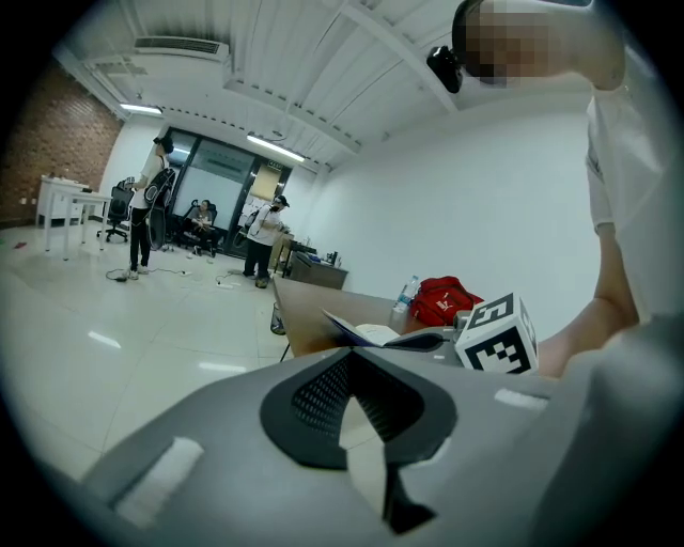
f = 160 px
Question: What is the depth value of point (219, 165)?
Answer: The depth at point (219, 165) is 2.77 metres.

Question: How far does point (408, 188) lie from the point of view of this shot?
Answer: Point (408, 188) sits 1.42 metres from the camera.

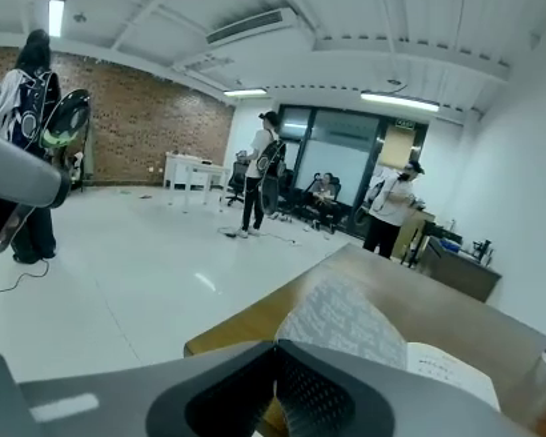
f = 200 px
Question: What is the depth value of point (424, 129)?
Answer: The depth at point (424, 129) is 3.10 metres.

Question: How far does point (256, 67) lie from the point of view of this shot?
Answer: Point (256, 67) sits 3.57 metres from the camera.

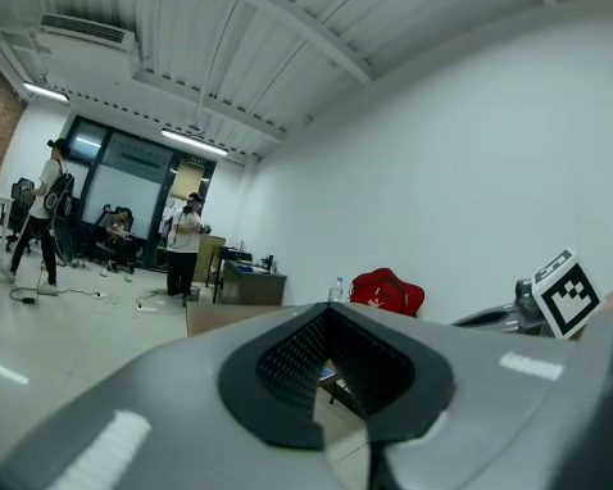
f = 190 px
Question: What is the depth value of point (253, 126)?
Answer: The depth at point (253, 126) is 2.54 metres.

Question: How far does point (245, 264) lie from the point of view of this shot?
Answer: Point (245, 264) sits 2.33 metres from the camera.

